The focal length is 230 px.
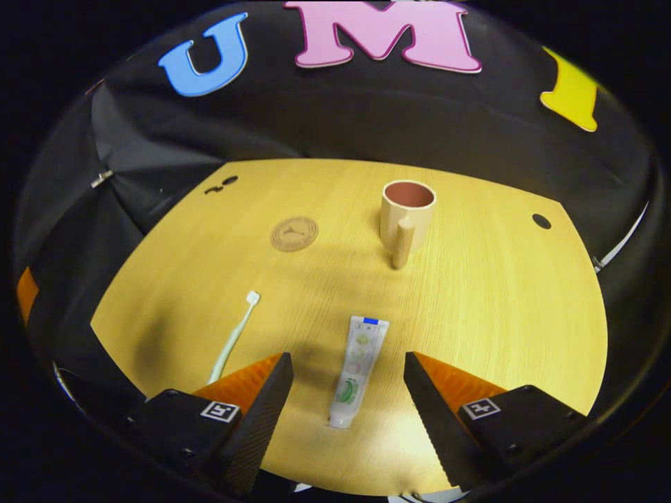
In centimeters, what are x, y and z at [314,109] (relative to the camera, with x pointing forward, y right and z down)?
(42.4, -5.2, -37.6)

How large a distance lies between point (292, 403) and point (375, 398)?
9.9 centimetres

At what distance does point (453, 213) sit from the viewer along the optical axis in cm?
40.3

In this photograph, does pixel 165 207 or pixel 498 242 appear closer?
pixel 498 242

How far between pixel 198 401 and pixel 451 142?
1.957ft

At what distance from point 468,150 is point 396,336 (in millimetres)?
483

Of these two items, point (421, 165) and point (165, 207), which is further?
point (165, 207)

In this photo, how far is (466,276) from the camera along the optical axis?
0.301 m

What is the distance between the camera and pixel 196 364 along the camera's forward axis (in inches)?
9.58

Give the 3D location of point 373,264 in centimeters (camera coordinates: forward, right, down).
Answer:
(33.9, 5.8, 2.2)

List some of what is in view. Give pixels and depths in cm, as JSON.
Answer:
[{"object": "round coaster", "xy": [294, 234], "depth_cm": 40.5}, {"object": "wooden bench", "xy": [497, 300], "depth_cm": 26.3}, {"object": "toothpaste tube", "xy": [356, 369], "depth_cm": 22.0}, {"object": "beige cup", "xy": [406, 218], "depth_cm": 26.3}]

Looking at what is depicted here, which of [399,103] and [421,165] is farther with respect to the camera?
[421,165]

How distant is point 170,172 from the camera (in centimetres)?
61.8

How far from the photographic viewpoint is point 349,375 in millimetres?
215

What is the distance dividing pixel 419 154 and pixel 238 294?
526 millimetres

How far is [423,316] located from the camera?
0.269 meters

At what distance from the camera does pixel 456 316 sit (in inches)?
10.22

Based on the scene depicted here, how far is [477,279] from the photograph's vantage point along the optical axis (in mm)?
294
